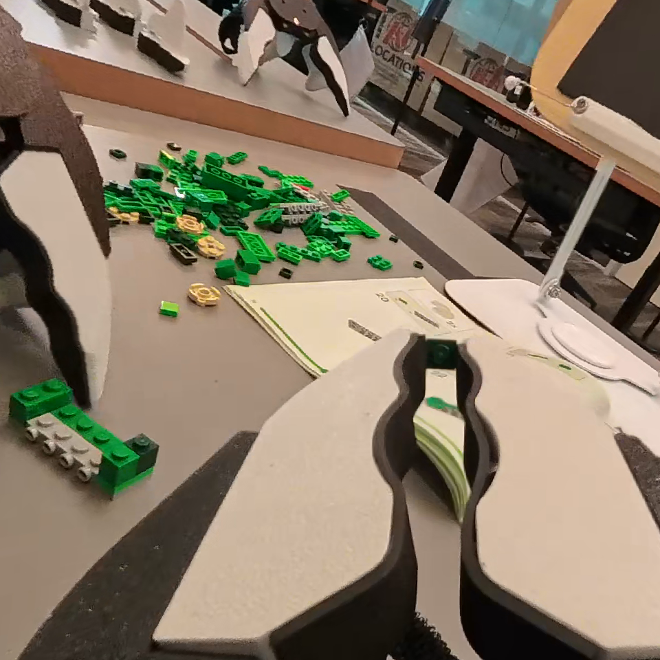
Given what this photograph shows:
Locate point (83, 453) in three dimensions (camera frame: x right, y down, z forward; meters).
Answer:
(-0.078, 0.044, 0.202)

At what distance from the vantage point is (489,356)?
111 millimetres

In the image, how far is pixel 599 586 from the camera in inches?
2.40

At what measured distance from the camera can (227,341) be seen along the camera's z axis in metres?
0.298

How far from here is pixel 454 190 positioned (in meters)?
2.743

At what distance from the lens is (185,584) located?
7.1 cm

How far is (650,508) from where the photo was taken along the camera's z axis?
70 mm

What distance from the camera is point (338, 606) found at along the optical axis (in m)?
0.065

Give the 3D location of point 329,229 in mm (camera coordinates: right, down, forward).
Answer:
(7, -76, 462)

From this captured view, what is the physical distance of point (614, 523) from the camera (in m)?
0.069

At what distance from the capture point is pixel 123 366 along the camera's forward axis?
0.256 metres
